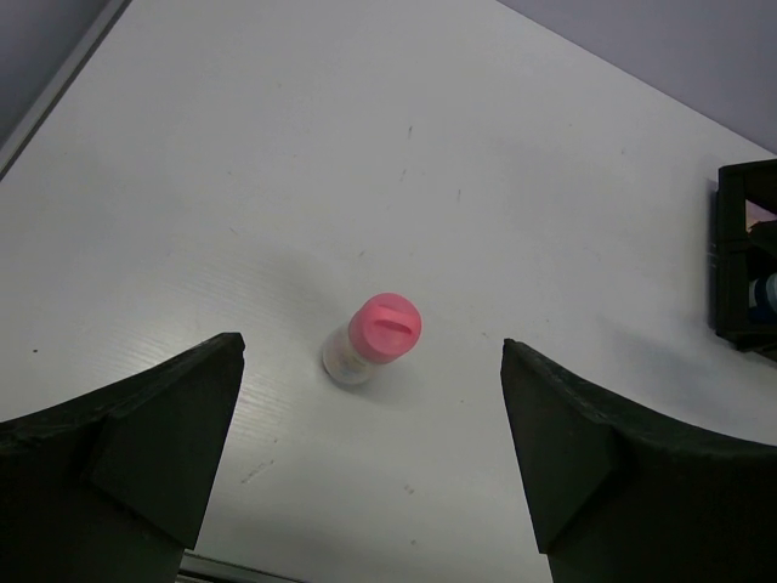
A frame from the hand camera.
| lateral correction for the bottle located at (384,328) (meters) | right by 0.003 |
| the bottle located at (384,328) depth (from camera) (meters) | 0.294 |
